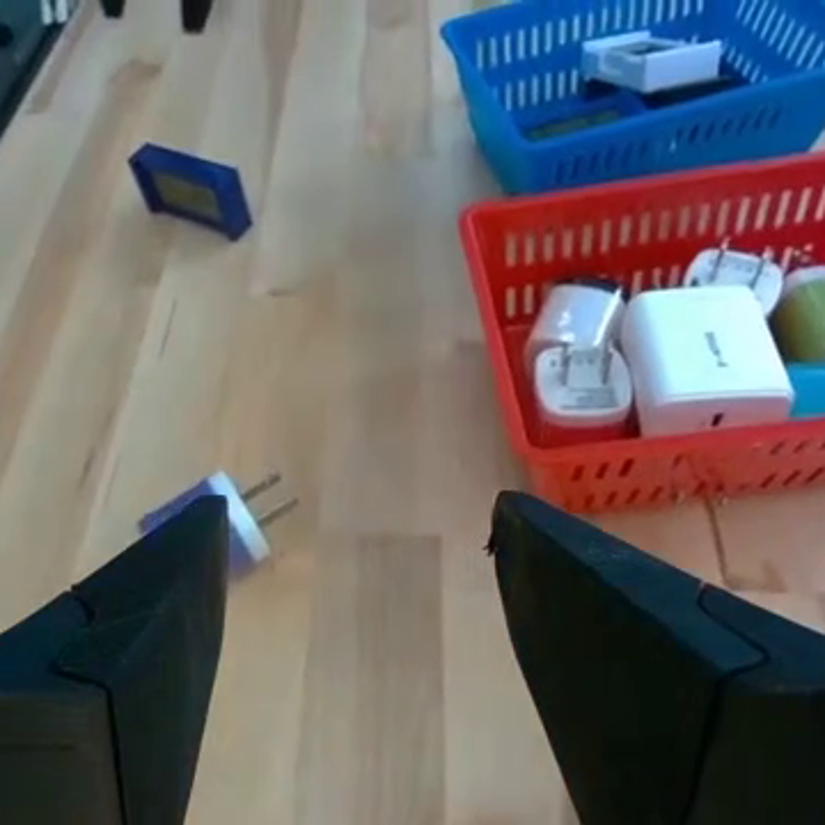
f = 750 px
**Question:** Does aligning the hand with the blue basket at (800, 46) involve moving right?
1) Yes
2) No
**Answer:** 1)

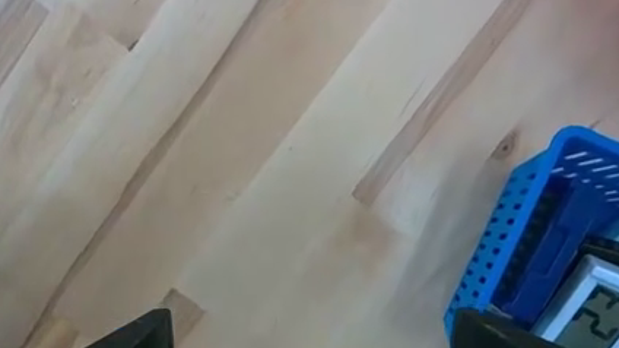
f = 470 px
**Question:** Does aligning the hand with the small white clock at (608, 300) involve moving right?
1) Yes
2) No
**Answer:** 1)

